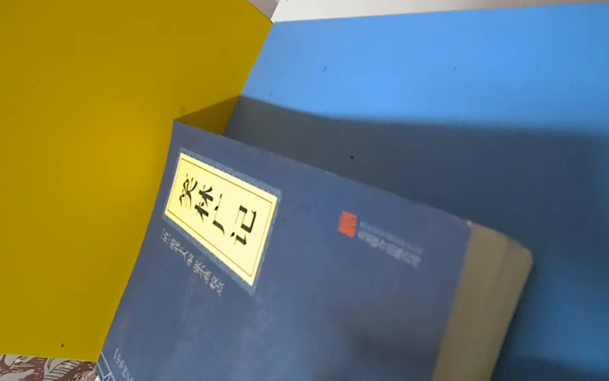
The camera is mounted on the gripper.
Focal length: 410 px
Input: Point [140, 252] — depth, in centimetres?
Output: approximately 22.9 cm
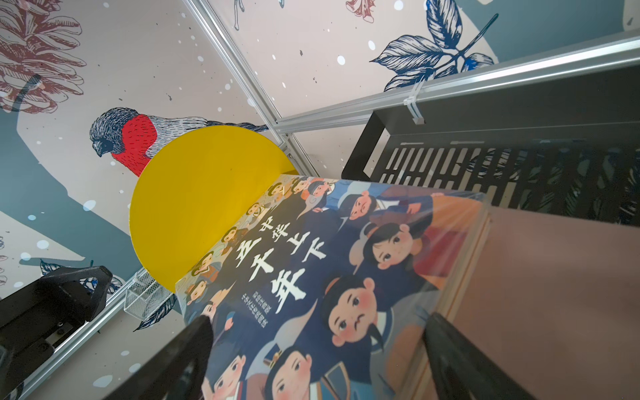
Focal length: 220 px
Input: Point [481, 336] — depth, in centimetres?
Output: approximately 10.6 cm
